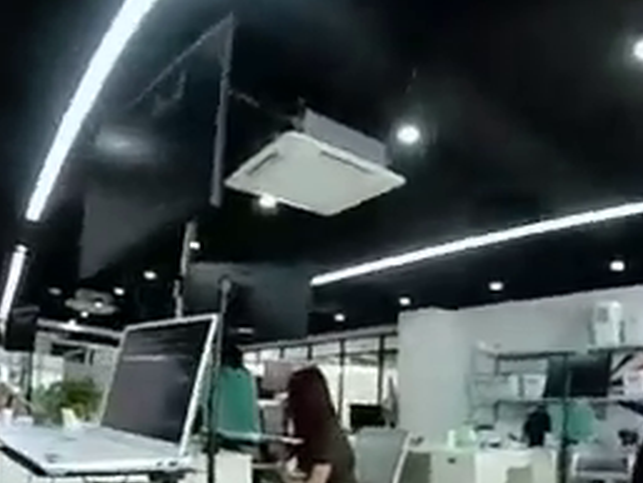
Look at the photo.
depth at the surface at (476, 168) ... 397 cm
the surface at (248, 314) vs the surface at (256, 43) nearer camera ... the surface at (248, 314)
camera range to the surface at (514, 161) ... 379 cm
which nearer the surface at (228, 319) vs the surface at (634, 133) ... the surface at (228, 319)
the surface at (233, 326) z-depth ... 213 cm
